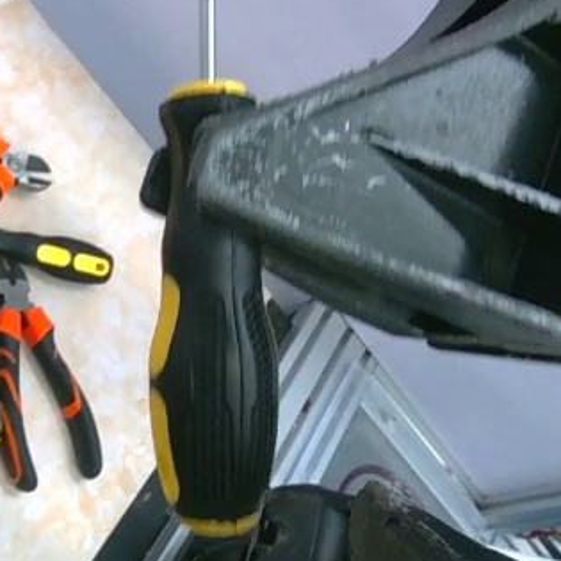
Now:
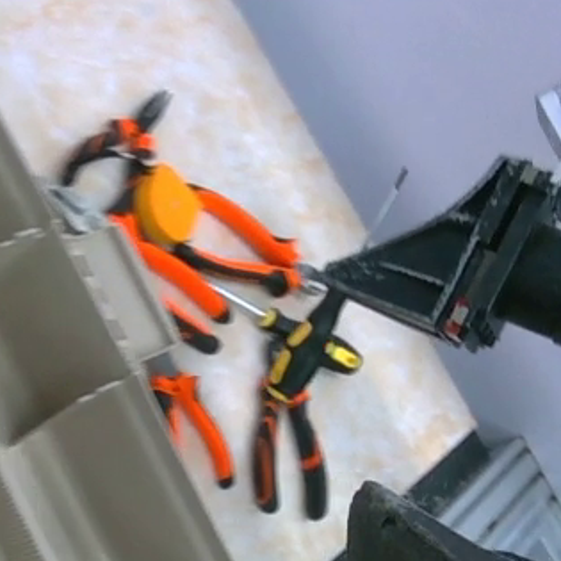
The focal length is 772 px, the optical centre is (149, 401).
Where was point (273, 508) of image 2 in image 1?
[32, 483]
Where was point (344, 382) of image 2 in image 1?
[100, 291]
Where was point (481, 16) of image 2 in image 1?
out of view
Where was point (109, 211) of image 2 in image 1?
out of view
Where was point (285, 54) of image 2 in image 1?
out of view
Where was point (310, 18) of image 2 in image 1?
out of view
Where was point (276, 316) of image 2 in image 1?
out of view
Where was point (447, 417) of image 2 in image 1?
hidden
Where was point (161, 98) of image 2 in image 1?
out of view
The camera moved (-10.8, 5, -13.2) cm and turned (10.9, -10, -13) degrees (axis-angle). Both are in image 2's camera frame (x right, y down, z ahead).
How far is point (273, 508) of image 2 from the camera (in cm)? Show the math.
In image 1: (32, 483)
Lens distortion: small
Corrected for the turn = (32, 483) rotated by (-10.9, 10, 13) degrees = (132, 619)
Parallax in x = 132 - 273 = -141 px
Pixels from centre = 132 - 149 = -17 px
Depth = (focal length * move right - pixels from centre * move ahead) / parallax = (772 * (-10.8) - (-17) * (-13.2)) / (-141) = (-8337.6 - 224.4) / (-141) = -8562 / (-141) = 60.7 cm
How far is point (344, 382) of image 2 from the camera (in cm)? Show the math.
In image 1: (100, 291)
Lens distortion: small
Corrected for the turn = (100, 291) rotated by (-10.9, 10, 13) degrees = (244, 445)
Parallax in x = 244 - 344 = -100 px
Pixels from centre = 244 - 149 = 95 px
Depth = (focal length * move right - pixels from centre * move ahead) / parallax = (772 * (-10.8) - 95 * (-13.2)) / (-100) = (-8337.6 - (-1254)) / (-100) = -7083.6 / (-100) = 70.8 cm
